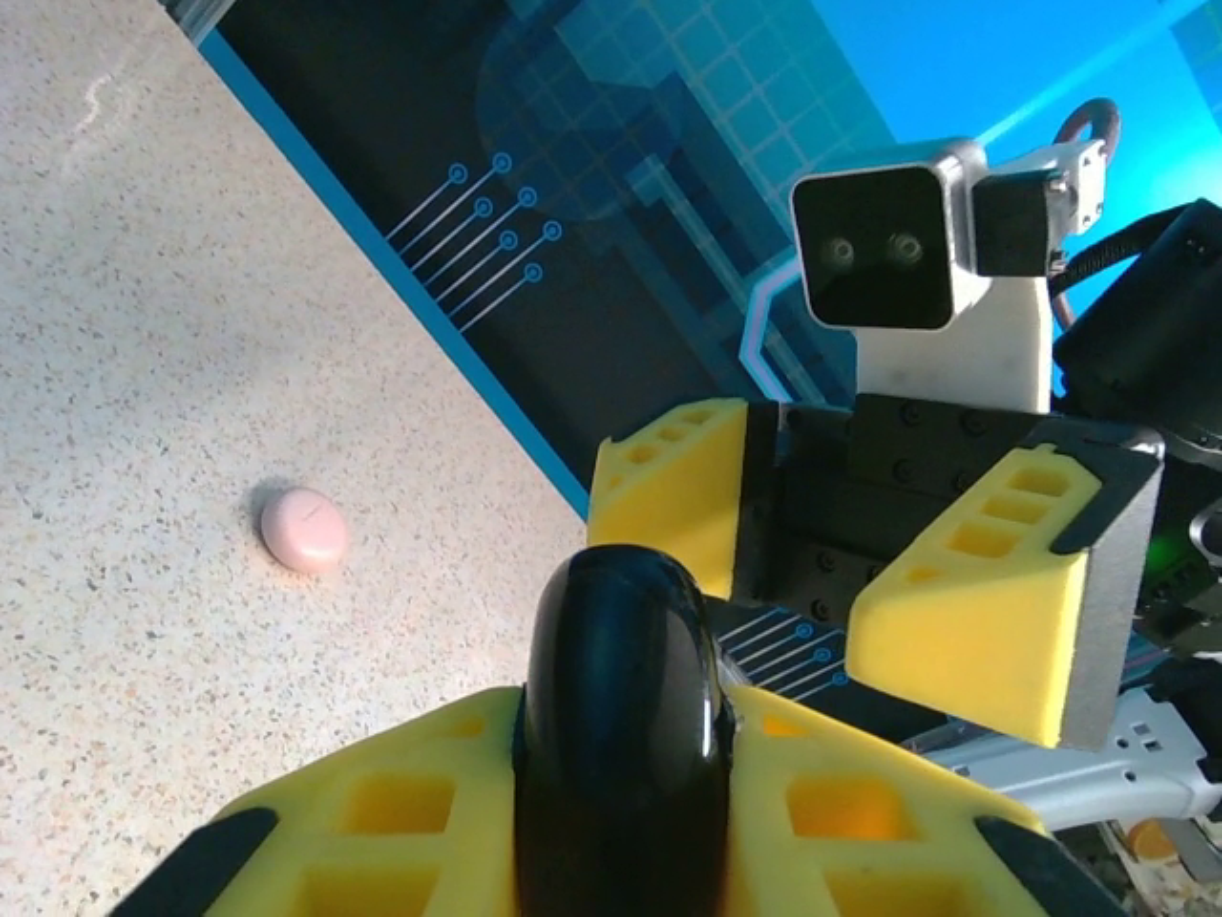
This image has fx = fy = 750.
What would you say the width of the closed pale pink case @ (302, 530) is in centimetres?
4.9
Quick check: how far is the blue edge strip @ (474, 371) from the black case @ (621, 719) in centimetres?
66.5
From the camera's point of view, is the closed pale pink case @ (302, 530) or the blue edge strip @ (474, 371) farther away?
blue edge strip
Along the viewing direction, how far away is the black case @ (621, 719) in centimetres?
6.9
